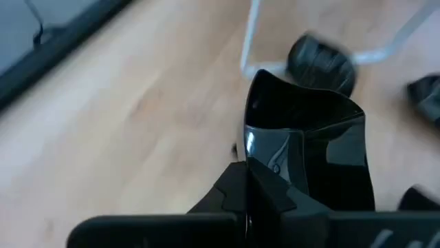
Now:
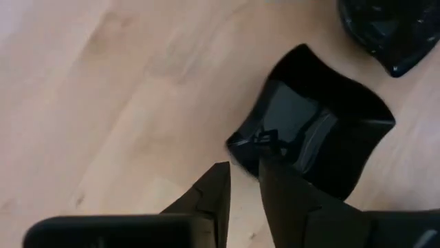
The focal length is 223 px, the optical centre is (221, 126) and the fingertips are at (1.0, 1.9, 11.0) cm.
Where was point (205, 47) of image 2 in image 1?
[211, 104]
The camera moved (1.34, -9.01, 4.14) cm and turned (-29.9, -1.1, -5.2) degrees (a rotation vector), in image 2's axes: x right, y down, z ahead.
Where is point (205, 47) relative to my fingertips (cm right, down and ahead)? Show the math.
Match in image 1: (211, 104)
Lens distortion: small
Without the rotation = (211, 104) rotated by (29.9, 1.1, 5.2) degrees = (222, -34)
Parallax in y = -34 − 47 = -81 px
Pixels from centre = -34 − 126 = -160 px
Depth = (focal length × move down − pixels from centre × move ahead) ÷ parallax = (223 × (-9.01) − (-160) × 4.14) ÷ (-81) = (-2009.23 − (-662.4)) ÷ (-81) = -1346.83 ÷ (-81) = 16.6 cm
Right of the camera = (x − centre x) × depth ÷ focal length = (205 − 221) × 16.6 ÷ 223 = -1.2 cm
Down from the camera = (y − centre y) × depth ÷ focal length = (47 − 126) × 16.6 ÷ 223 = -5.9 cm
From the fingertips = (right, down, depth) − fingertips = (-1.2, -5.9, 16.6) − (1.0, 1.9, 11.0) = (-2.2, -7.8, 5.6) cm
Would the fingertips close on that exact spot? no
